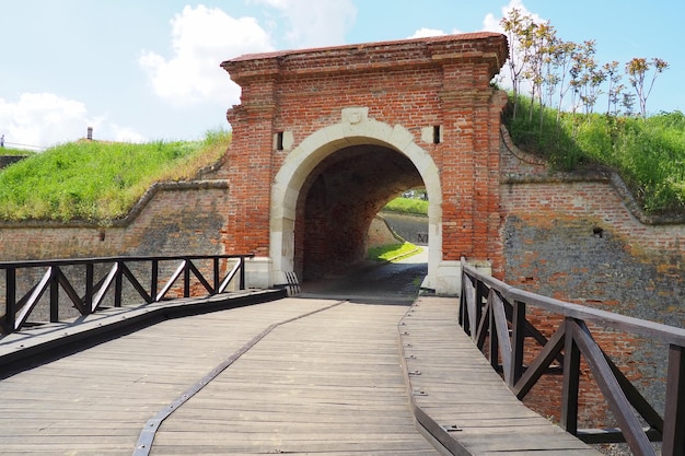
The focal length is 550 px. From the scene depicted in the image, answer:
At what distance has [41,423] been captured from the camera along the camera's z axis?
10.9 ft

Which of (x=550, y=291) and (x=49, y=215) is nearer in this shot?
(x=550, y=291)

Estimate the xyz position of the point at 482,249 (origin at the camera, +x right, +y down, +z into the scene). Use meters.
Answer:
(2.40, 0.38, 9.40)

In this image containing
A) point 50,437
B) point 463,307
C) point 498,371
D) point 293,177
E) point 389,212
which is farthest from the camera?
point 389,212

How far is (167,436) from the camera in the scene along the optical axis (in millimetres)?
3066

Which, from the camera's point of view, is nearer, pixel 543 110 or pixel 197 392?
pixel 197 392

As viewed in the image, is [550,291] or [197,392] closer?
[197,392]

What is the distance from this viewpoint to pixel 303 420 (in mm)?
3434

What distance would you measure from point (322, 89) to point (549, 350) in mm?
8351

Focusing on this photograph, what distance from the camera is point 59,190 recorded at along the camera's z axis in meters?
13.5

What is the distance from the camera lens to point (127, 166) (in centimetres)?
1459

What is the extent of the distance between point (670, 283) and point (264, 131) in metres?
7.59

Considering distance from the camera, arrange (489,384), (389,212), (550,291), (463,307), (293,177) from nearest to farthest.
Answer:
(489,384), (463,307), (550,291), (293,177), (389,212)

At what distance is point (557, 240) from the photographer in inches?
359

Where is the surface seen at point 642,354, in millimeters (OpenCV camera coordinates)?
(4672, 1974, 8500)

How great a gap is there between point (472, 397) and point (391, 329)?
3263 mm

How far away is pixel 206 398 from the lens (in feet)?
12.5

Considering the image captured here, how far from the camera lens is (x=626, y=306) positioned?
8.62 m

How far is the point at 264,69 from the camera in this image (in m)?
10.8

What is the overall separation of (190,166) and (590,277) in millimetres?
8385

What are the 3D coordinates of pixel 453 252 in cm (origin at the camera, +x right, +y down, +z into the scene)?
(193, 42, 948)

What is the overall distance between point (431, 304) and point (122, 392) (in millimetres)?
5069

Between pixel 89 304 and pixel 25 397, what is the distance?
9.02 feet
